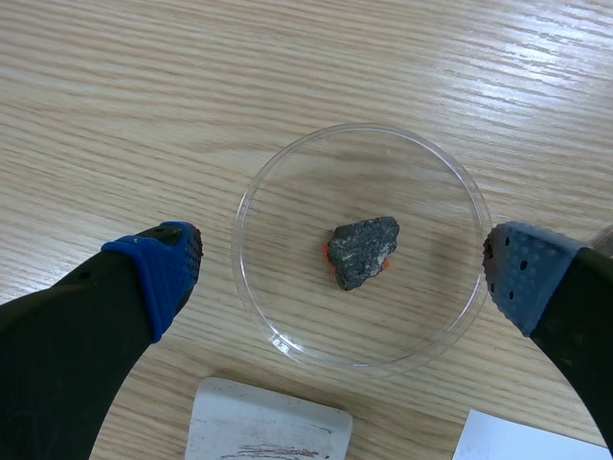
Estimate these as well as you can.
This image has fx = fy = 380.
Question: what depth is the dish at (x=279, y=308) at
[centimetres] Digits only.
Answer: 15.1

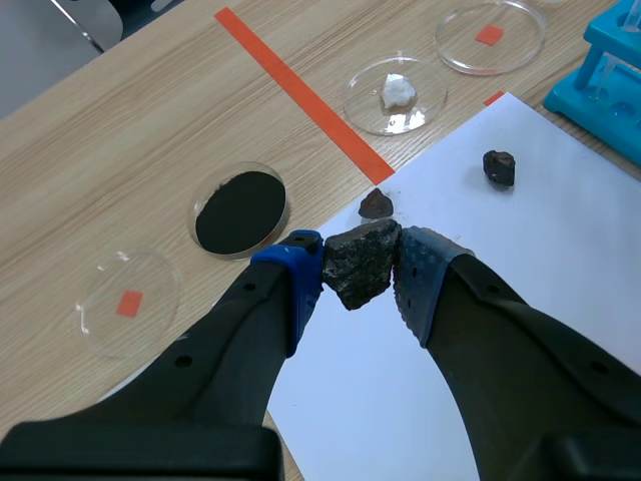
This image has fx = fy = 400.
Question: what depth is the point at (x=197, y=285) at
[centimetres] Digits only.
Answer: 31.4

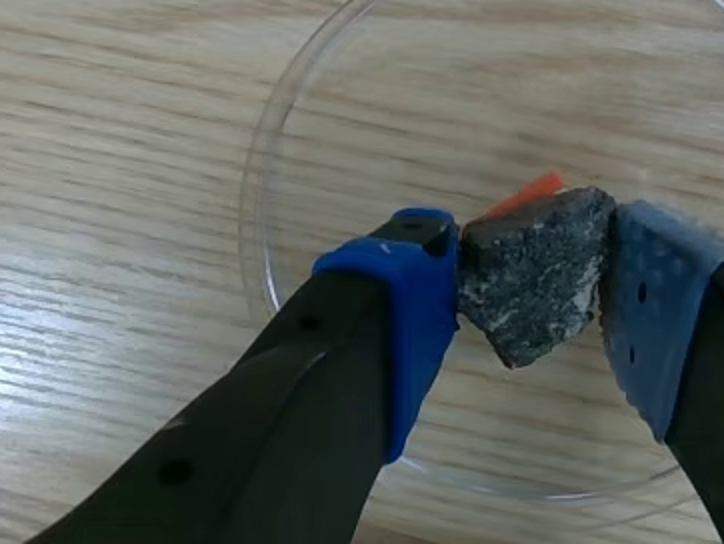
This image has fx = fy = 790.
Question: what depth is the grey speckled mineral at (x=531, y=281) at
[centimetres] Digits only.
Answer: 12.9

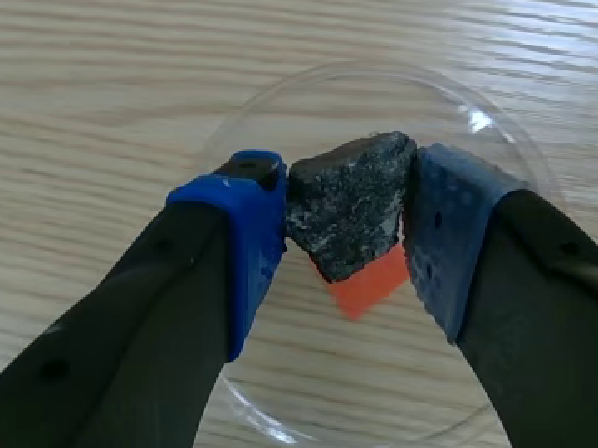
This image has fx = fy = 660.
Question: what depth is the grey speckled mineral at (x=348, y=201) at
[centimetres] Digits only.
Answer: 13.1

